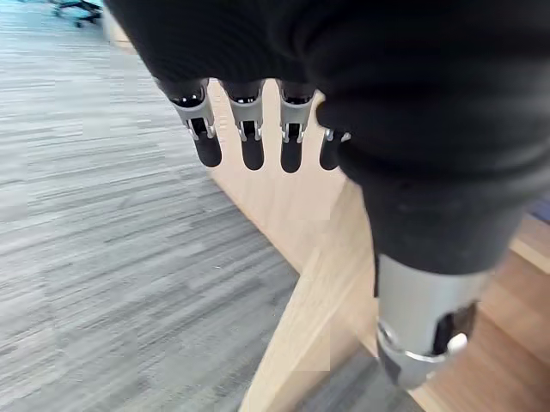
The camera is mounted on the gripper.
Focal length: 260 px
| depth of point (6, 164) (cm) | 95 |
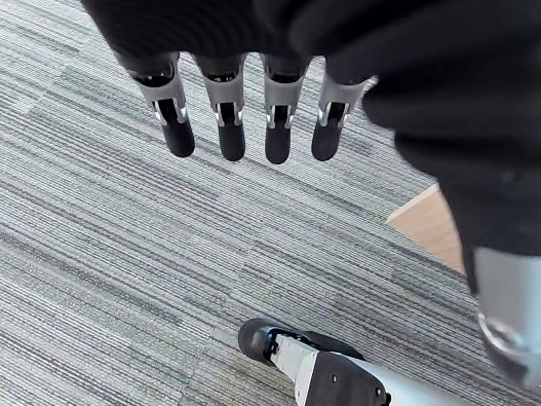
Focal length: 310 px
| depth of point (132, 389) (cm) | 43 |
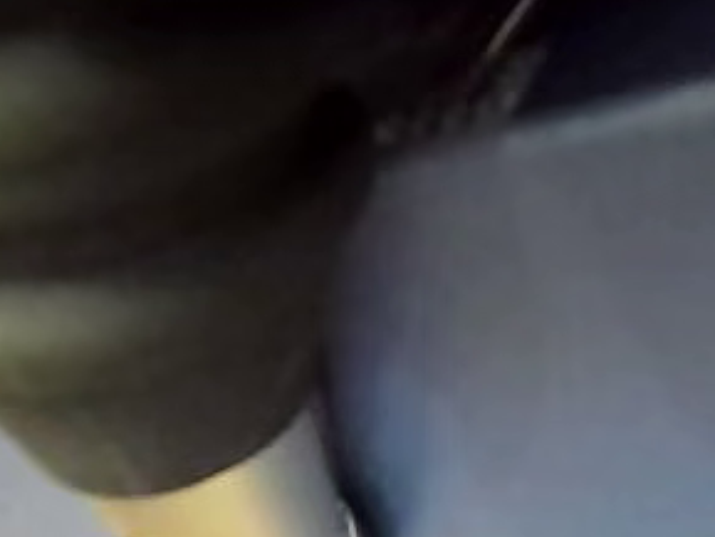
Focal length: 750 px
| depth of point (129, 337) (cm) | 6 |
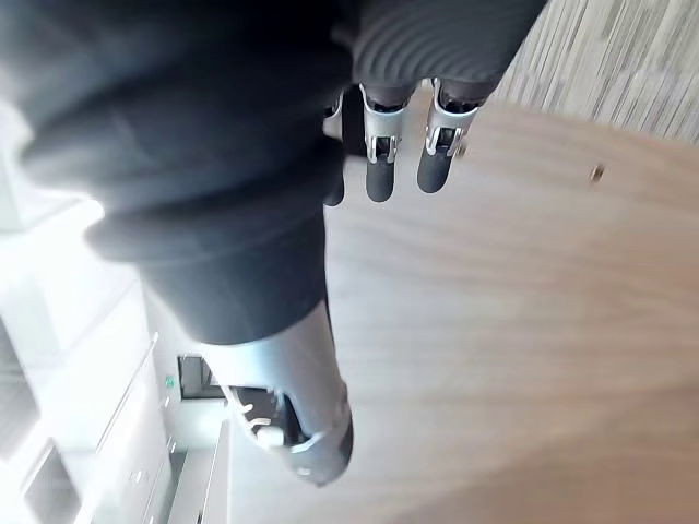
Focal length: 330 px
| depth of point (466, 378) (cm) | 24 |
